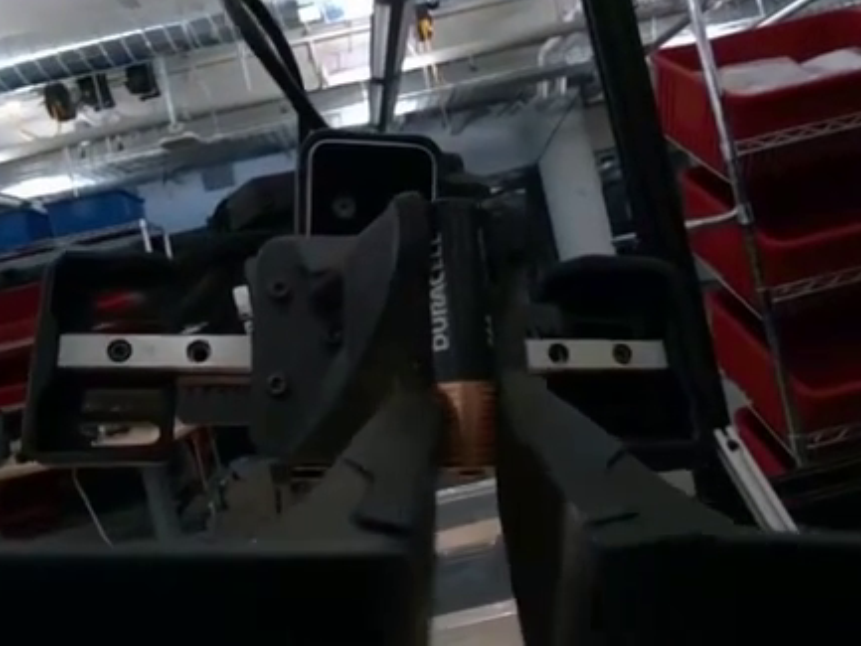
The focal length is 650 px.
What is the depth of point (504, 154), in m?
5.13
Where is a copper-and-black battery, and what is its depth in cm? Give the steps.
Pixel: (456, 281)
Edges: (453, 199), (470, 467)
Size in pixels = √((470 - 453)² + (467 - 199)²) = 269 px
Physical size ≈ 4.4 cm
Distance from the camera = focal length · physical size / size in pixels = 650 · 4.4 / 269 = 10.6 cm
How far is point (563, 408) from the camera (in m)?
0.09
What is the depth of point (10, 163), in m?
4.58
